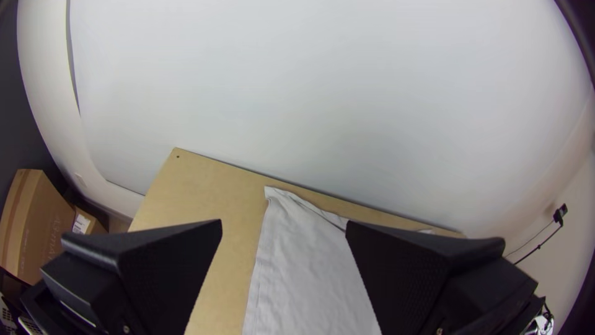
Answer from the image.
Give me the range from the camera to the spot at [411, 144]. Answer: approximately 17.4 in
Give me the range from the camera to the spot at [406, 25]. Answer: approximately 10.1 in
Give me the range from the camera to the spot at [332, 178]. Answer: approximately 21.7 in
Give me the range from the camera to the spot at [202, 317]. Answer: approximately 11.5 in
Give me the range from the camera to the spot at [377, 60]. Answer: approximately 12.4 in
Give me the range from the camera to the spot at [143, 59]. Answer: approximately 12.9 in
